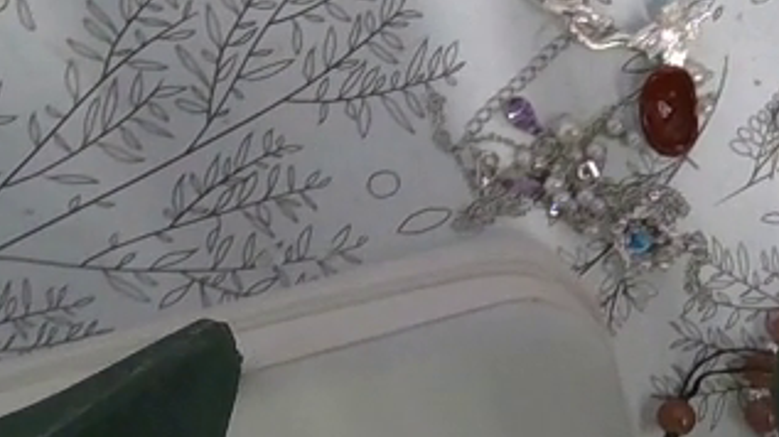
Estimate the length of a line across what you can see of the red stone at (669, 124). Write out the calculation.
True span: about 1.8 cm
Edge pixels: (669, 67), (669, 155)
Apparent span = 155 - 67 = 88 px
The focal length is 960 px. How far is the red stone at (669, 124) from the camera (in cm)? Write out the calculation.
Distance from the camera = focal length * true span / apparent span = 960 * 1.8 / 88 = 19.6 cm
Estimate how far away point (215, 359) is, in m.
0.140
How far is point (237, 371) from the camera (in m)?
0.153
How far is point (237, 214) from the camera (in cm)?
19.3
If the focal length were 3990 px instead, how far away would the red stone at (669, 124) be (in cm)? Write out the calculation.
Distance from the camera = focal length * true span / apparent span = 3990 * 1.8 / 88 = 81.6 cm
